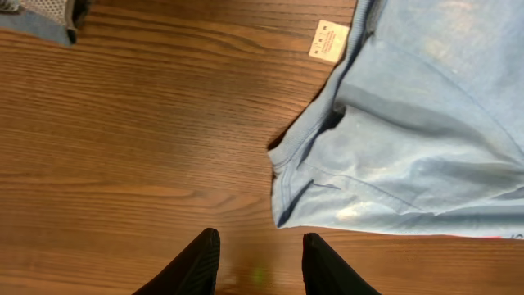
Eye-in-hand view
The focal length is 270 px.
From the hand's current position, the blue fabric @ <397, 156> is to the right.
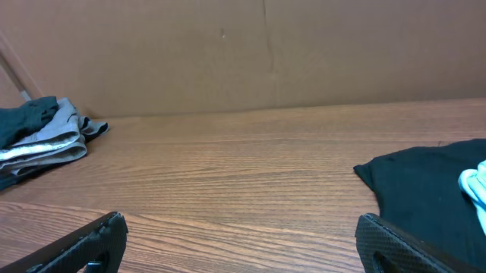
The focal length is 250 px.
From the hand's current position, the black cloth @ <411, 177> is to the right.
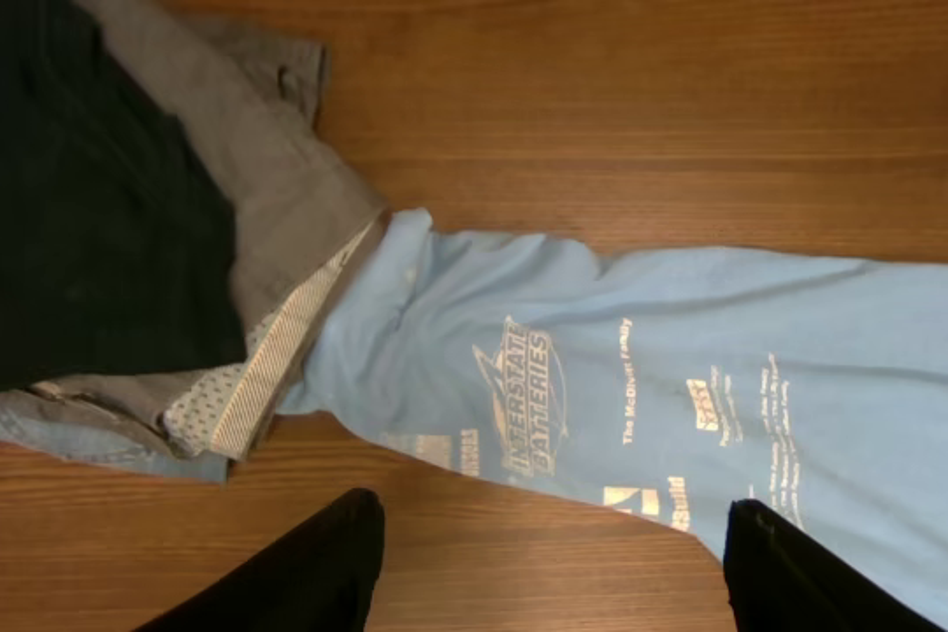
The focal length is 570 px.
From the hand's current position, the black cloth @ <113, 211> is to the left.
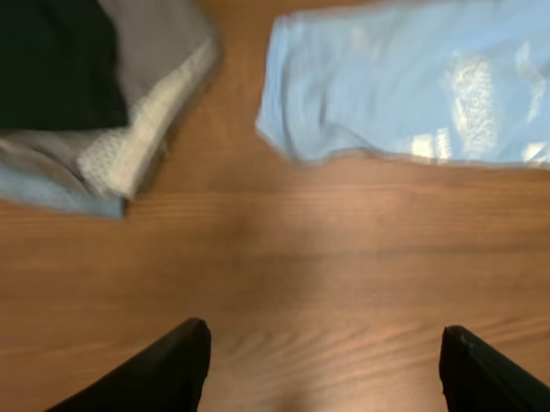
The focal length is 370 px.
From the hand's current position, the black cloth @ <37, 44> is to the left.
